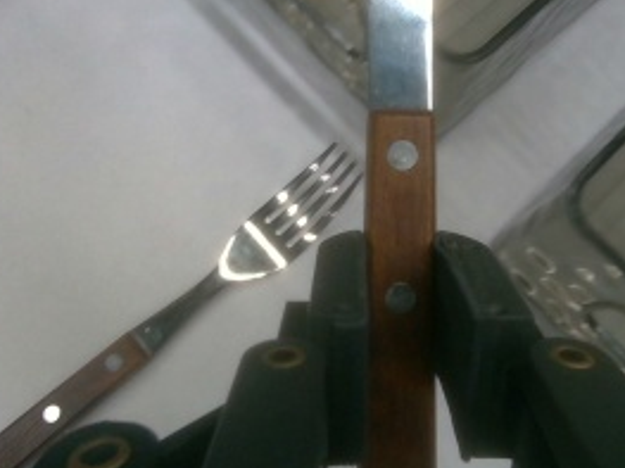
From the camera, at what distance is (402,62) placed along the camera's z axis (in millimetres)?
85

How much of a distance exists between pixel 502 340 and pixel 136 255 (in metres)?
0.17

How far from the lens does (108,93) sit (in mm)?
220

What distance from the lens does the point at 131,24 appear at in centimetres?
22.6

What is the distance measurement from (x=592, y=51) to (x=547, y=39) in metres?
0.03

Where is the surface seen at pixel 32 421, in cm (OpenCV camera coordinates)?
(-10.1, 6.8, 19.5)

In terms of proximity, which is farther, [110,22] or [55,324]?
[110,22]

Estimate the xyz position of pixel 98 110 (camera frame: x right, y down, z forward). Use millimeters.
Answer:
(-87, -51, 219)

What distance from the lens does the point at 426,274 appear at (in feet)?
0.27

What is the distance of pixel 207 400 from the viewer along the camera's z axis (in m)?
0.20

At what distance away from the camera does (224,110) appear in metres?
0.22

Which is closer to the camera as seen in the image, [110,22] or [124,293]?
[124,293]

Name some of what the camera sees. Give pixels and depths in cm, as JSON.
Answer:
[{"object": "knife", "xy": [398, 176], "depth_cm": 8.3}, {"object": "fork", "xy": [255, 248], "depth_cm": 20.6}]

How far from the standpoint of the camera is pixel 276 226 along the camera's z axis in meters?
0.21

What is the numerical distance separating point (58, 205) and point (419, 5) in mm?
174

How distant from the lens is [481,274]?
7.6 centimetres

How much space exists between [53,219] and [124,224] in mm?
28
